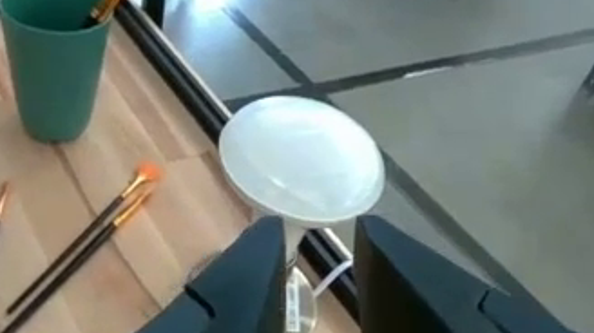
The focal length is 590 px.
For the fingertips to be even with the green cup, the arm must advance 353 mm.
The forward offset of the thin dark-handled brush located at [2, 198] from the gripper's fingertips along the approach axis is 319 mm.
The green cup is positioned to the gripper's left.
In this image, the thin dark-handled brush located at [2, 198] sits on the gripper's left.
